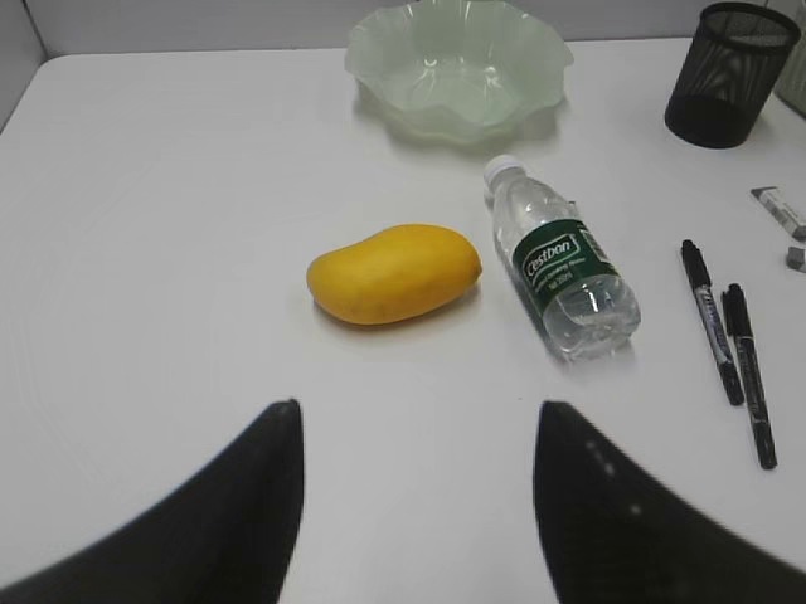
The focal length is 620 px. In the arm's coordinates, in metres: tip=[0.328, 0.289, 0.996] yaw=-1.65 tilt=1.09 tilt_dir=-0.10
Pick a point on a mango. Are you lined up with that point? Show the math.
Mango: at (394, 272)
Spot straight below the gripper: below the picture
Gap right in the picture ≈ -0.002 m
Gap up in the picture ≈ 0.218 m
Picture right, in the arm's axes = (cos(yaw), sin(yaw)) = (cos(-1.65), sin(-1.65)) = (-0.079, -0.997)
Picture up, in the arm's axes = (-sin(yaw), cos(yaw)) = (0.997, -0.079)
Move = gap right · picture right + gap up · picture up = -0.002 · (-0.079, -0.997) + 0.218 · (0.997, -0.079) = (0.218, -0.015) m
Goal = tip + move = (0.328, 0.289) + (0.218, -0.015) = (0.546, 0.274) m
Distance to move = √(0.218² + (-0.015)²) = 0.219 m
Lined up (within 0.02 m)? 0.219 ≥ 0.02, so no
